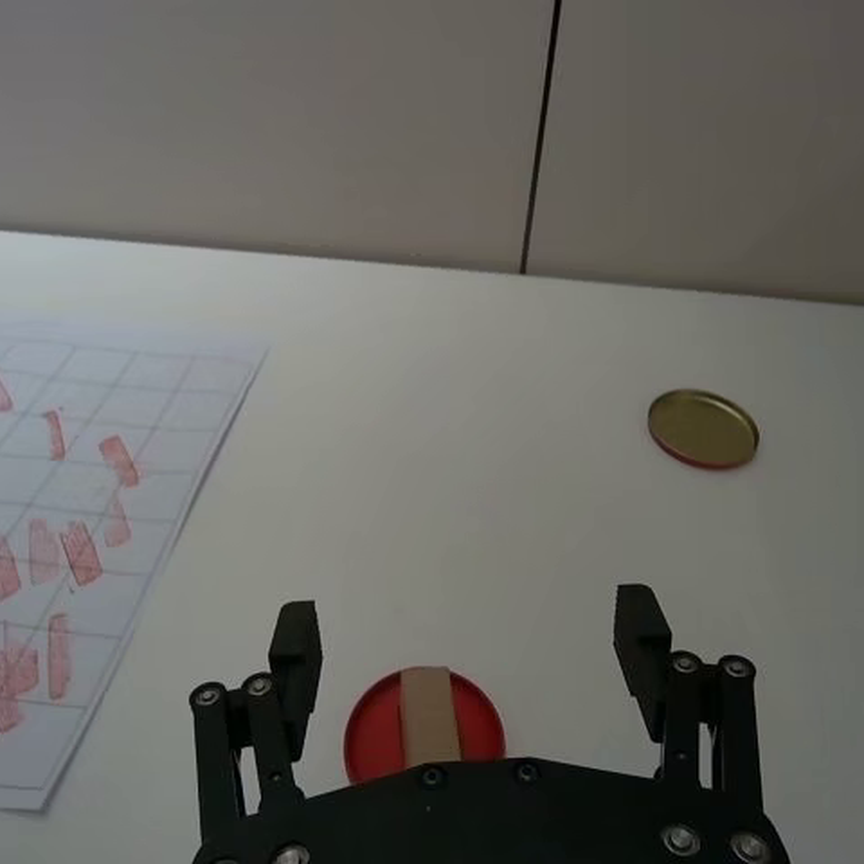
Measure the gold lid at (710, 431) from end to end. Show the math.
Physical span ~ 6.2 cm
Opposite edges: (648, 411), (756, 447)
Span in pixels = sqrt((756 - 648)**2 + (447 - 411)**2) = 114 px
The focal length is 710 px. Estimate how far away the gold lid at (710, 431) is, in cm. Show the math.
Distance from the camera = focal length * physical span / span in pixels = 710 * 6.2 / 114 = 38.6 cm
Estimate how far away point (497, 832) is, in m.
0.101
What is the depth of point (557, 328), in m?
0.466
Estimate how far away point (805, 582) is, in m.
0.340
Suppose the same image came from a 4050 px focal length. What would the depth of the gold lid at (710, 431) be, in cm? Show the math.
Distance from the camera = focal length * physical span / span in pixels = 4050 * 6.2 / 114 = 220.3 cm
